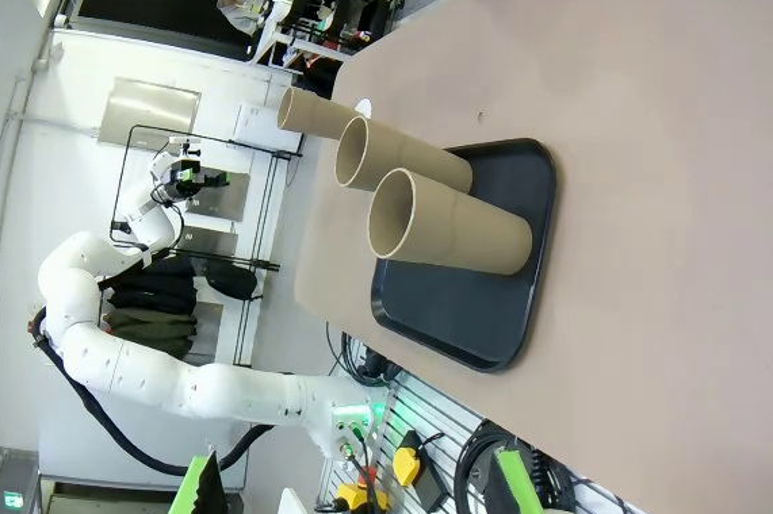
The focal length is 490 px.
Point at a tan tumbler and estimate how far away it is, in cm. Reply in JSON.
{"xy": [423, 221], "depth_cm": 41.3}
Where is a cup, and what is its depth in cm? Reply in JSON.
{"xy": [305, 112], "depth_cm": 84.5}
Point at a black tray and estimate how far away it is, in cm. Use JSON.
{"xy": [467, 315], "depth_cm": 57.4}
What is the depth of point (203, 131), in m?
3.97
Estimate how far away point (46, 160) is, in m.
3.54
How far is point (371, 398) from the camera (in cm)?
100.0
